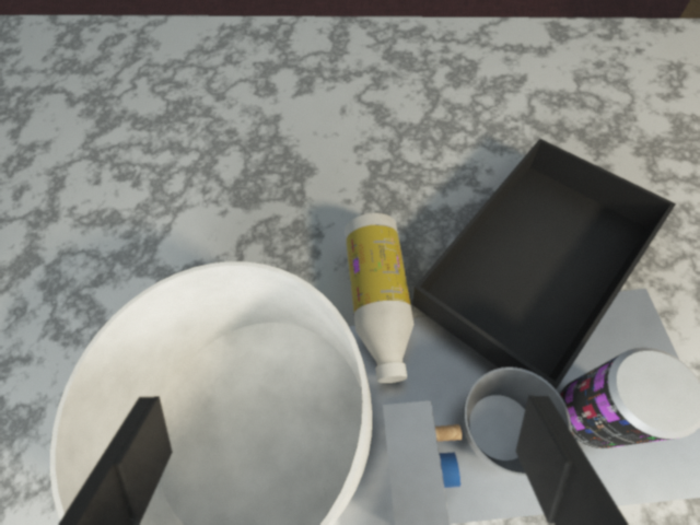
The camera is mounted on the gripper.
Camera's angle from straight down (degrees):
28
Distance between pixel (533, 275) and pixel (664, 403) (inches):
7.9
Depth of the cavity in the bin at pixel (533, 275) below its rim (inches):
1.9
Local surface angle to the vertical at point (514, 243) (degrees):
90
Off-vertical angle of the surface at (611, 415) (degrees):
0
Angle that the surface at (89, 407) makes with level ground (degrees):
90
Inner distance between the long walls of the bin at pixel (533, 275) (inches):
6.0
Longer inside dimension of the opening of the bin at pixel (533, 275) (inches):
9.6
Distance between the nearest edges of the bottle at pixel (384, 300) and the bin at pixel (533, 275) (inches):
0.2
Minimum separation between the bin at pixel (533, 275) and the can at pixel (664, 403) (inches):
0.5
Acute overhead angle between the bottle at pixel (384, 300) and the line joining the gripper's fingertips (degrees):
84
